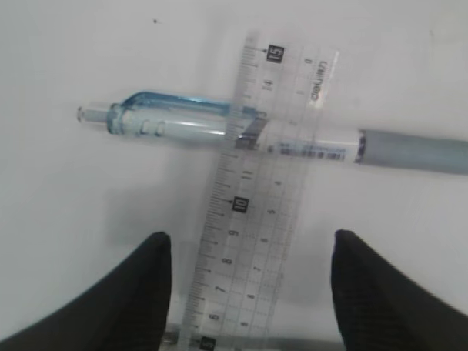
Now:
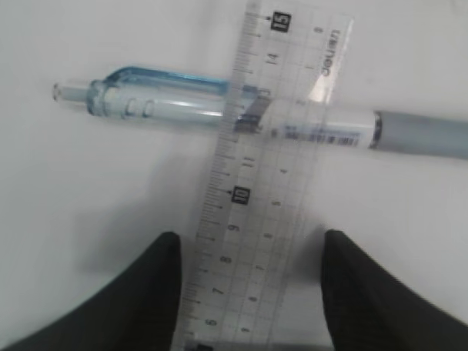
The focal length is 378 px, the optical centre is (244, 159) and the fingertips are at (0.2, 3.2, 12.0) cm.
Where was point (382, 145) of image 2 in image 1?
[366, 160]
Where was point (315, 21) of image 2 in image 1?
[305, 54]
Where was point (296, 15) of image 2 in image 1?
[289, 48]
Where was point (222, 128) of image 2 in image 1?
[224, 145]
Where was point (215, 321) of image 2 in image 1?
[218, 316]
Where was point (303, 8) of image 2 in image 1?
[295, 42]
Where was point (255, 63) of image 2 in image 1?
[252, 89]
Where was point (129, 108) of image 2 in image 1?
[143, 128]
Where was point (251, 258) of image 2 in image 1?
[249, 260]
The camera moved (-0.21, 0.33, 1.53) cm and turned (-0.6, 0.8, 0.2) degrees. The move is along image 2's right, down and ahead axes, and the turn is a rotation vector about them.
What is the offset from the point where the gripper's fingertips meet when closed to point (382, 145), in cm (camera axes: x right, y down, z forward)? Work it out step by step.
Same point in image 1: (366, 160)
Lens distortion: small
Corrected for the turn = (366, 160) rotated by (0.6, -0.8, -0.2) degrees = (360, 156)
Parallax in x = 360 - 382 = -22 px
Pixels from centre = 360 - 244 = 116 px
Depth = (focal length * move right - pixels from centre * move ahead) / parallax = (378 * (-0.21) - 116 * 1.53) / (-22) = (-79.38 - 177.48) / (-22) = -256.86 / (-22) = 11.7 cm
Right of the camera = (x - centre x) * depth / focal length = (382 - 244) * 11.7 / 378 = 4.3 cm
Down from the camera = (y - centre y) * depth / focal length = (145 - 159) * 11.7 / 378 = -0.4 cm
From the fingertips = (right, down, depth) - fingertips = (4.3, -0.4, 11.7) - (0.2, 3.2, 12.0) = (4.1, -3.6, -0.3) cm
Between the fingers? no
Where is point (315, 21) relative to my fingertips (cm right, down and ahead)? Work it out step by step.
Same point in image 1: (305, 54)
Lens distortion: small
Corrected for the turn = (305, 54) rotated by (0.6, -0.8, -0.2) degrees = (299, 50)
Parallax in y = 50 - 21 = 29 px
Pixels from centre = 50 - 159 = -109 px
Depth = (focal length * move down - pixels from centre * move ahead) / parallax = (378 * 0.33 - (-109) * 1.53) / 29 = (124.74 - (-166.77)) / 29 = 291.51 / 29 = 10.1 cm
Right of the camera = (x - centre x) * depth / focal length = (315 - 244) * 10.1 / 378 = 1.9 cm
Down from the camera = (y - centre y) * depth / focal length = (21 - 159) * 10.1 / 378 = -3.7 cm
From the fingertips = (right, down, depth) - fingertips = (1.9, -3.7, 10.1) - (0.2, 3.2, 12.0) = (1.7, -6.9, -1.9) cm
Between the fingers? no
